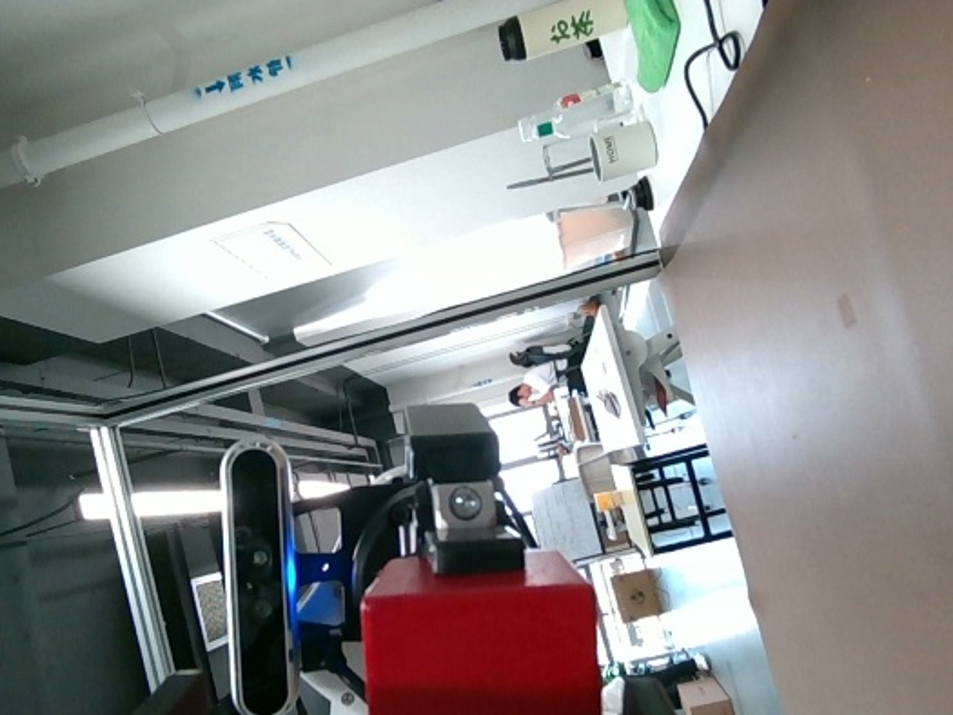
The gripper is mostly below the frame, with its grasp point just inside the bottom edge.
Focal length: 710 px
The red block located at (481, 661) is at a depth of 0.12 m.
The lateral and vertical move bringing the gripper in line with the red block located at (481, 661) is 0.01 m right and 0.03 m up.
